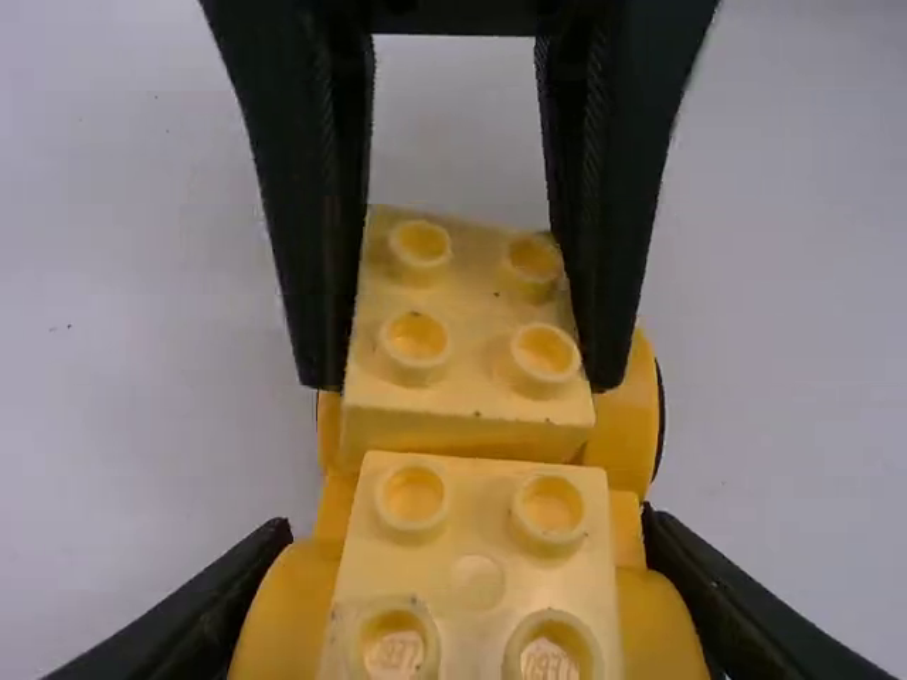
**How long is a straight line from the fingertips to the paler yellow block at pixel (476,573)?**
3.4 centimeters

